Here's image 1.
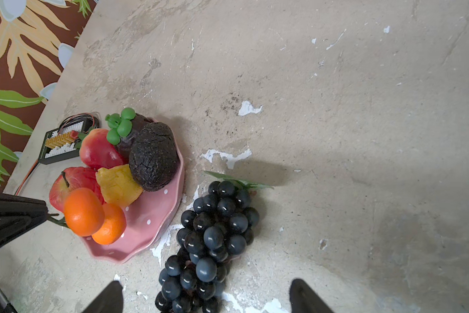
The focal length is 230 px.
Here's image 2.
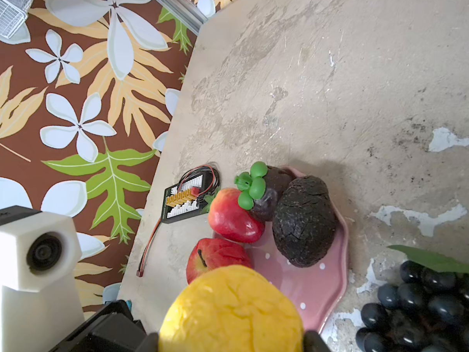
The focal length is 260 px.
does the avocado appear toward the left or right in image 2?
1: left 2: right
2
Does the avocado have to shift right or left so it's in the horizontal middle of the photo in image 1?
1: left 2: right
2
